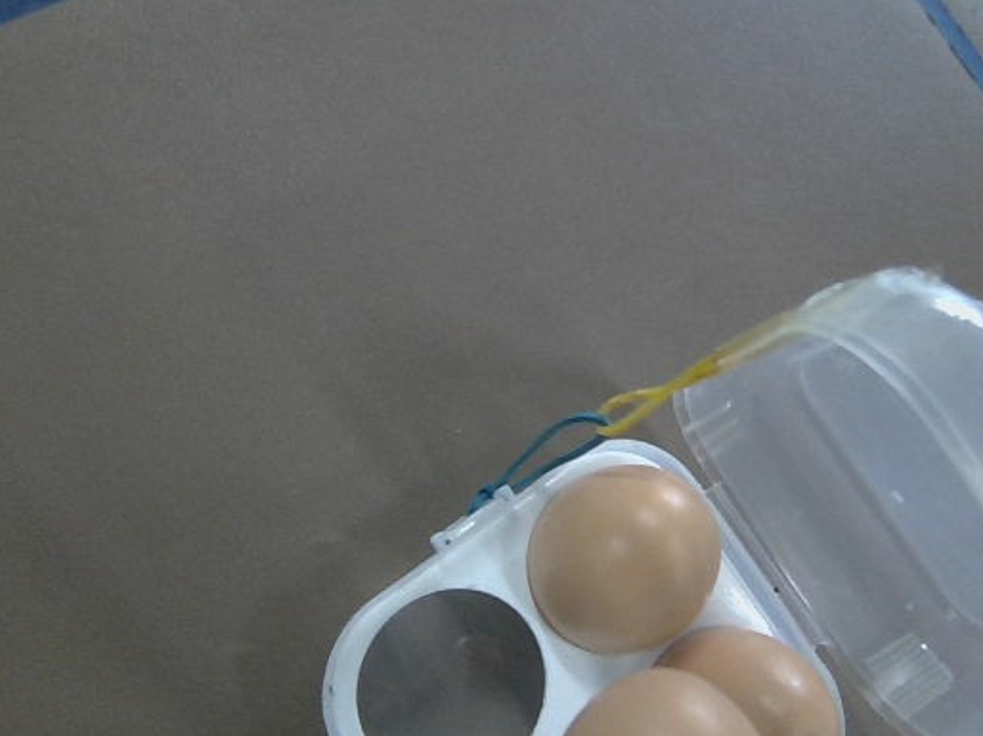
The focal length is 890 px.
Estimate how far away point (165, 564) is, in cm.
21.2
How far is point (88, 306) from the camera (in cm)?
22.0
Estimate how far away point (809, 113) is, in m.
0.30
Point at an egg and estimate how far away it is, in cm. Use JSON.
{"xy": [626, 547], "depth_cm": 19.3}
